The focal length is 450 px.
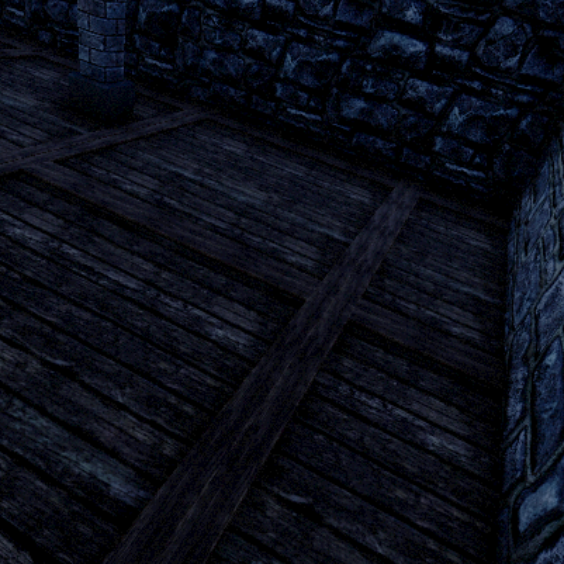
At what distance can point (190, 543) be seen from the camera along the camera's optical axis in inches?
62.8

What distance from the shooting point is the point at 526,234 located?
176 inches

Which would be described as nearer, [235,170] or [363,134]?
[235,170]

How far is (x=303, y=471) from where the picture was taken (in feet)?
6.65

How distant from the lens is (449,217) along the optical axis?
534 centimetres

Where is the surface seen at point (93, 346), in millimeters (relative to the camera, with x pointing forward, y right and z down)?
(2354, -1028, 356)

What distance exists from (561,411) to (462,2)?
497cm

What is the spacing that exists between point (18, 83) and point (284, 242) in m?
4.36

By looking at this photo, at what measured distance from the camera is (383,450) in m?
2.25

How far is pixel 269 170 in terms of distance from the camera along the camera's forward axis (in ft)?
17.1

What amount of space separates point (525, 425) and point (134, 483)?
6.37ft

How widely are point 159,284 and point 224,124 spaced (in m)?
3.84

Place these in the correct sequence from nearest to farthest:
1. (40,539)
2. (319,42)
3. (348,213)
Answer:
(40,539) → (348,213) → (319,42)

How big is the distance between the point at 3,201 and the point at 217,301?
1857mm

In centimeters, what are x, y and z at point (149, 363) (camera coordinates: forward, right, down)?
(234, -72, 44)

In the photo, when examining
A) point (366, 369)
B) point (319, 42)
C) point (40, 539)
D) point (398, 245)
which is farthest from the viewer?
point (319, 42)

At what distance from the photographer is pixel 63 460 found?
69.5 inches

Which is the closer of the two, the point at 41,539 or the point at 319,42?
the point at 41,539

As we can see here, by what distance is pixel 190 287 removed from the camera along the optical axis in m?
3.00

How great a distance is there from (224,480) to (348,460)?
640 millimetres

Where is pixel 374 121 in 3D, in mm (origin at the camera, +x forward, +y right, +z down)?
(6050, 1154, -2011)

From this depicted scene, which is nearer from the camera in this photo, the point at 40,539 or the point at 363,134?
the point at 40,539

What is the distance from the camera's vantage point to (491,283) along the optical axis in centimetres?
418
